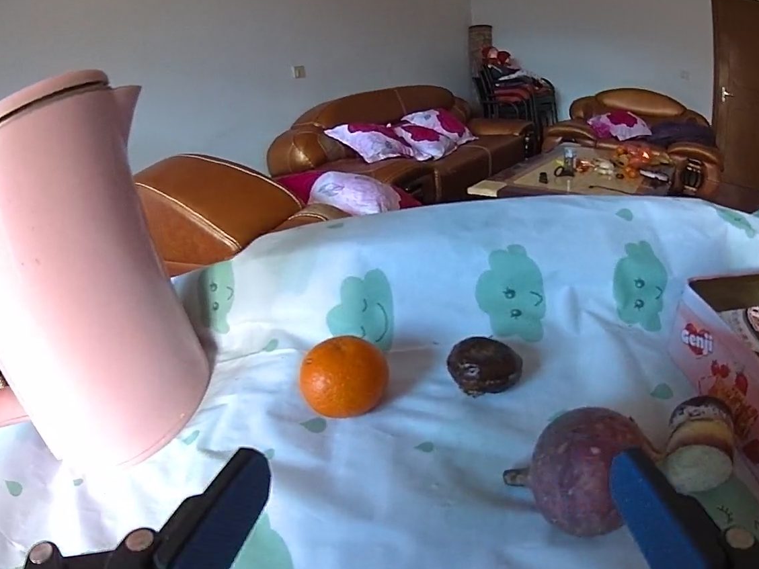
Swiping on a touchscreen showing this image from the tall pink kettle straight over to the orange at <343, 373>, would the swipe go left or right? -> right
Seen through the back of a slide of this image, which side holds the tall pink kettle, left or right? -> right
